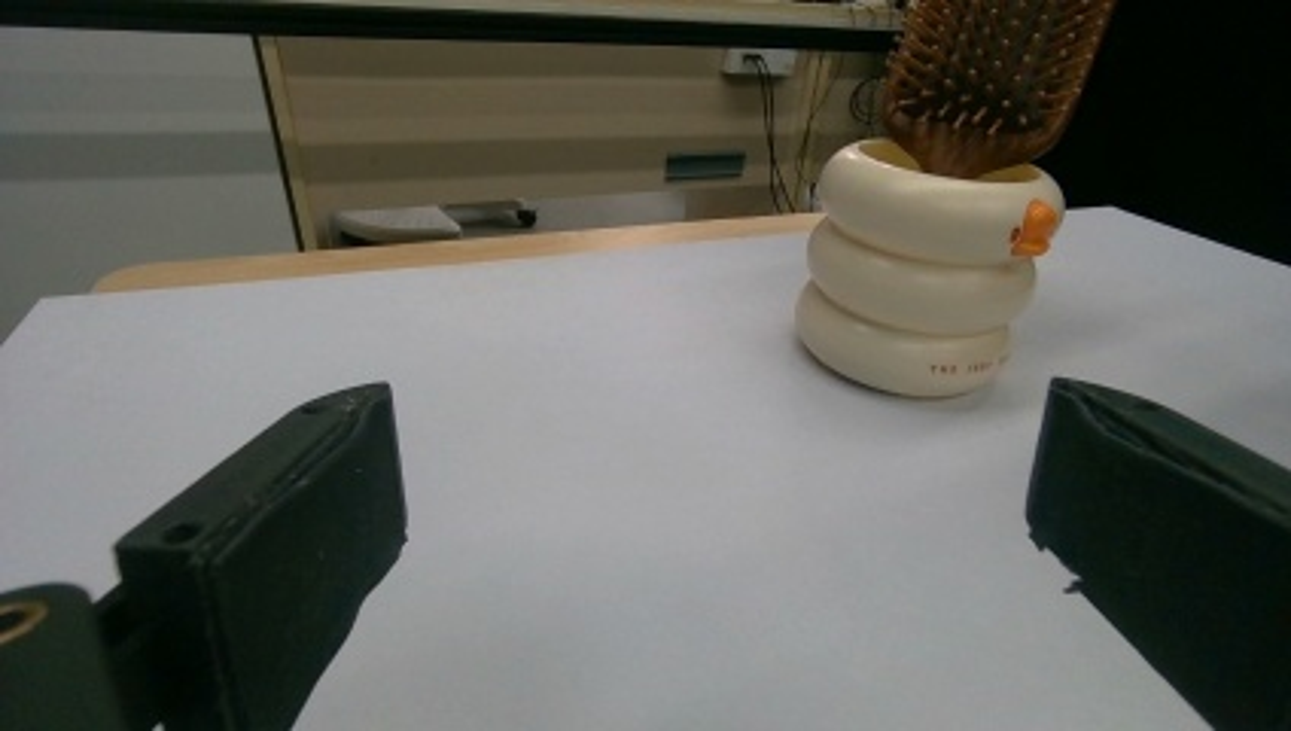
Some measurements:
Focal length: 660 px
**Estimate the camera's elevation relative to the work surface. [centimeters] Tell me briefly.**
It's 16.0 cm up.

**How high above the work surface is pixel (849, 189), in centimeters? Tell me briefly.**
Its height is 8.7 cm.

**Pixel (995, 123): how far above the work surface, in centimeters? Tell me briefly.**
Its height is 11.6 cm.

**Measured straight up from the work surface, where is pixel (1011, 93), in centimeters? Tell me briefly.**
Its height is 12.8 cm.

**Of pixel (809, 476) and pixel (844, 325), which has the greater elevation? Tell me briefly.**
It's pixel (844, 325).

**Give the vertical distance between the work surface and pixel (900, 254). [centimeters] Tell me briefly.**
Its height is 6.7 cm.

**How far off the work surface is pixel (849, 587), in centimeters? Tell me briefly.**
It's 0.0 cm up.

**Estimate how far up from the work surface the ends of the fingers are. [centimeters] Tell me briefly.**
The tips are 9.7 cm up.

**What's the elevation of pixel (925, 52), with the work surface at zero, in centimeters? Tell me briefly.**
It's 13.9 cm up.

